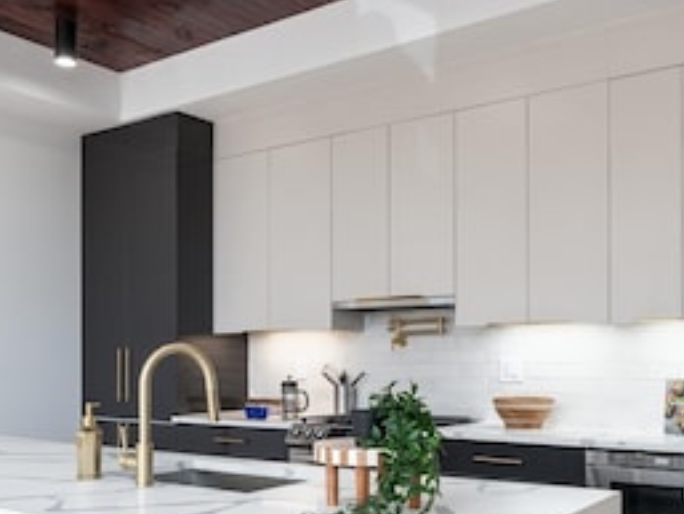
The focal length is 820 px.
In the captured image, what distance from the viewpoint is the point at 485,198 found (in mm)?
4023

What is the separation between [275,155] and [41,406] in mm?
2166

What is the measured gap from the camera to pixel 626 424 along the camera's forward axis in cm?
380

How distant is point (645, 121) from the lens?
3.56m

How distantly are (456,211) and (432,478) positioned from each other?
256 centimetres

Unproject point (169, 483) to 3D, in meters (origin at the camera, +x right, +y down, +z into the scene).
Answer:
(-0.50, 0.66, 2.31)

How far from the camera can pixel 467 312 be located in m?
4.01

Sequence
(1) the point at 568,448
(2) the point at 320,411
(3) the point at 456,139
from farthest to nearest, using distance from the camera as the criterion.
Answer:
(2) the point at 320,411 → (3) the point at 456,139 → (1) the point at 568,448

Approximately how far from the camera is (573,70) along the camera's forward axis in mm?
3777

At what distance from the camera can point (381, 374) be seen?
4.67 metres

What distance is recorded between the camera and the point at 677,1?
11.3 ft

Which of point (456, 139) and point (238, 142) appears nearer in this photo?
point (456, 139)

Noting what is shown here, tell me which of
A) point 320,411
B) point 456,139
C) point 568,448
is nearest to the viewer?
point 568,448

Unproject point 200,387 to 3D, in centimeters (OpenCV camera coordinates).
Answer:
(-86, 81, 497)

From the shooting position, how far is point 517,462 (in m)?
3.50

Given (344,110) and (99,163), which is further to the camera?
(99,163)

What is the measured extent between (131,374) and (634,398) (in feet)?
9.70

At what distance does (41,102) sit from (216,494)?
3444 mm

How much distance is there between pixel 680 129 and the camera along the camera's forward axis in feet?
11.4

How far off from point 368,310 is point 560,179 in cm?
140

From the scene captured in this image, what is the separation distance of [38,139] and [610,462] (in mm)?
3965

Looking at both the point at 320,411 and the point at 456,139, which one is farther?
the point at 320,411

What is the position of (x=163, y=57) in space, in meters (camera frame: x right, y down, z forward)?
(-1.03, -1.13, 4.93)
